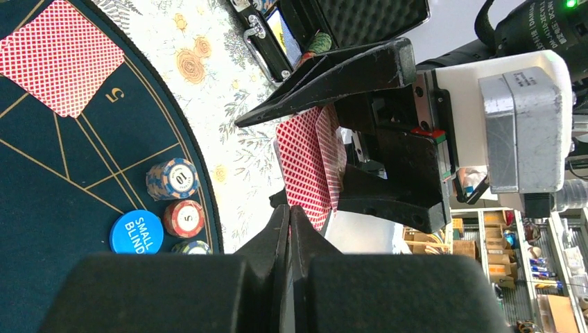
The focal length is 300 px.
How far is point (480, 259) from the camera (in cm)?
363.3
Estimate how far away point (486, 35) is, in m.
0.203
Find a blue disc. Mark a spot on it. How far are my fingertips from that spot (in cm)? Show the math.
Where the fingertips would meet: at (290, 207), depth ≈ 14.9 cm
Blue disc: at (137, 228), depth ≈ 28.3 cm
Forward = object depth − fingertip depth = 28.3 − 14.9 = 13.4 cm
Right of the fingertips ≈ -14.8 cm
Down from the fingertips ≈ 3.7 cm
Straight-line distance = √(forward² + right² + down²) = √(13.4² + (-14.8)² + 3.7²) = 20.3 cm
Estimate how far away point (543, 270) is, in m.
3.235
